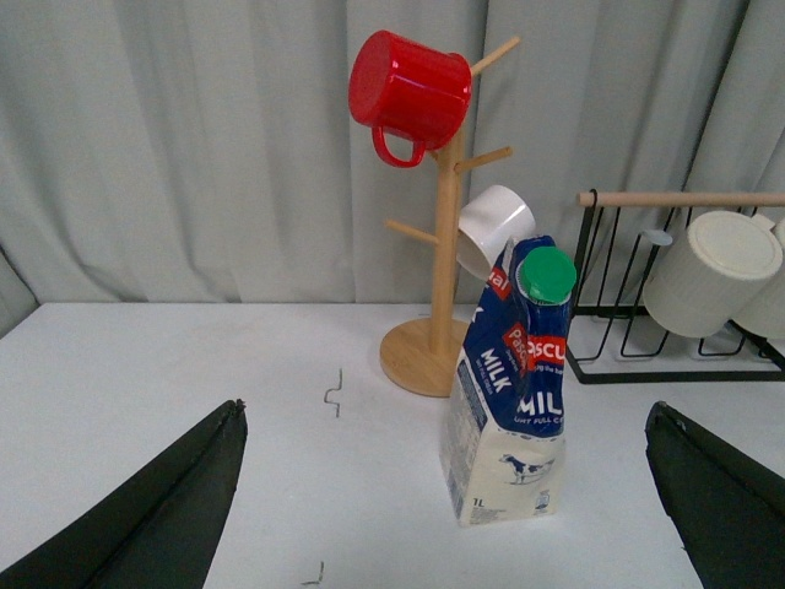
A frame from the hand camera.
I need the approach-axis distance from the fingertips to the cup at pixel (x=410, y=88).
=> 0.279 m
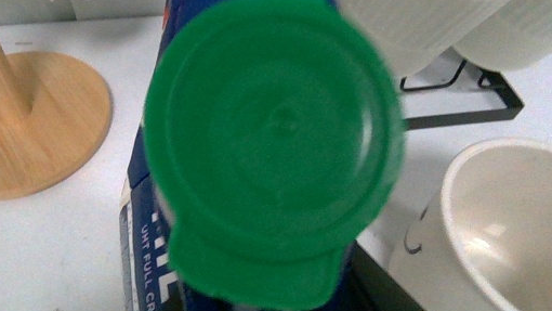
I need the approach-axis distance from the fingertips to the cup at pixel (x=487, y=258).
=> 0.101 m
